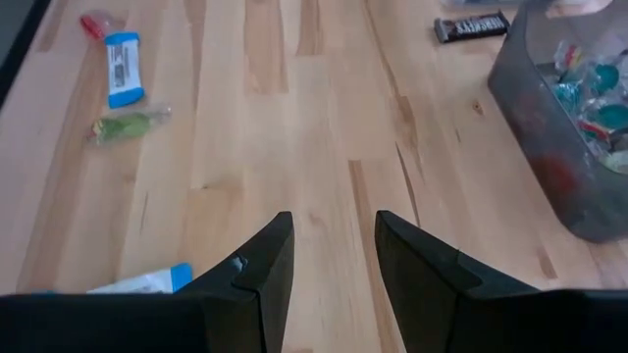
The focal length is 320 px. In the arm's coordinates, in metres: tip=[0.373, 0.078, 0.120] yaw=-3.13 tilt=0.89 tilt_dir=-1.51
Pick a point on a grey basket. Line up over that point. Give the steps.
Grey basket: at (585, 189)
Where the gripper would land: (339, 295)
Gap right in the image ≈ 0.167 m
Gap up in the image ≈ 0.059 m
Image right, in the arm's axes = (cos(yaw), sin(yaw)) = (cos(-3.13), sin(-3.13)) = (-1.000, -0.012)
Image up, in the arm's axes = (-sin(yaw), cos(yaw)) = (0.012, -1.000)
Move = gap right × image right + gap up × image up = 0.167 × (-1.000, -0.012) + 0.059 × (0.012, -1.000) = (-0.166, -0.061) m
Goal = tip + move = (0.373, 0.078) + (-0.166, -0.061) = (0.207, 0.017) m
Distance to move = √((-0.166)² + (-0.061)²) = 0.177 m
Lined up to begin with (within 0.02 m)? 0.177 ≥ 0.02, so no
